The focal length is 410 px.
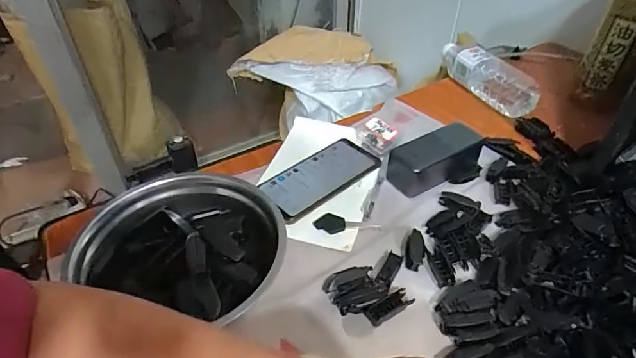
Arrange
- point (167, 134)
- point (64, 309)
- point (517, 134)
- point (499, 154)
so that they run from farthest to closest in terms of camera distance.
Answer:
point (167, 134)
point (517, 134)
point (499, 154)
point (64, 309)

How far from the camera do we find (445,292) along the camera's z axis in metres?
0.421

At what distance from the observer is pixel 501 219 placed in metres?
0.486

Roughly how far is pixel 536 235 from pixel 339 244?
22.1 centimetres

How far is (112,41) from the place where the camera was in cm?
110.6

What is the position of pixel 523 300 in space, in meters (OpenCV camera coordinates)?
(0.201, 0.119, 0.402)

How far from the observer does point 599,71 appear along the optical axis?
0.632m

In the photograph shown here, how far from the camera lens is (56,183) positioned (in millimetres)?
1475

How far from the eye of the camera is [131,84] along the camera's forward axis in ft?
3.929

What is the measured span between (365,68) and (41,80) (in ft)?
2.864

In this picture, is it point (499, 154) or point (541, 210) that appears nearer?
point (541, 210)

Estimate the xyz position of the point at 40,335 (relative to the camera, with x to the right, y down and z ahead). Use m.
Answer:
(-0.167, 0.095, 0.247)

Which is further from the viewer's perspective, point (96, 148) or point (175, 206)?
point (96, 148)

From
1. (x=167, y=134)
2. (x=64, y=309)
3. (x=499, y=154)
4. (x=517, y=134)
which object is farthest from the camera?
(x=167, y=134)

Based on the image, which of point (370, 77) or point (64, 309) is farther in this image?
point (370, 77)

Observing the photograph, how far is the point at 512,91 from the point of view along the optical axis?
66.0cm

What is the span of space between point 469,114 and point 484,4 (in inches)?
44.36

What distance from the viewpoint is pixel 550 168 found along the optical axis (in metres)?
0.516

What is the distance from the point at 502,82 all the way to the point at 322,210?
1.244 feet

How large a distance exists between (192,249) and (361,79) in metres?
0.883

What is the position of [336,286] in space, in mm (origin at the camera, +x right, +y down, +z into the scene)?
(18, 109, 415)

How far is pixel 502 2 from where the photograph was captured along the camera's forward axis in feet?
5.178

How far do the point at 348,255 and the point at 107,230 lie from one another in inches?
10.27
